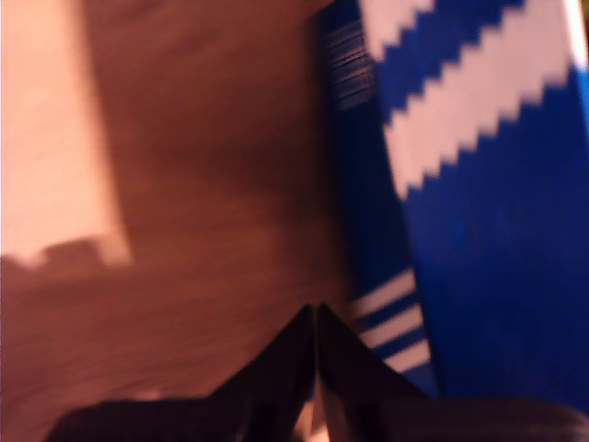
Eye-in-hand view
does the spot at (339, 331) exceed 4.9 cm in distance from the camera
Yes
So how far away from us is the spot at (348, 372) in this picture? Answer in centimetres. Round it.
It's about 9 cm away.
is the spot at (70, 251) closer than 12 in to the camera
Yes
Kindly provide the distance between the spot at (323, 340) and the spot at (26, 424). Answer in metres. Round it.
I get 0.15 m.
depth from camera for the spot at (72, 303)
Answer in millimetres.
About 200 mm from the camera.
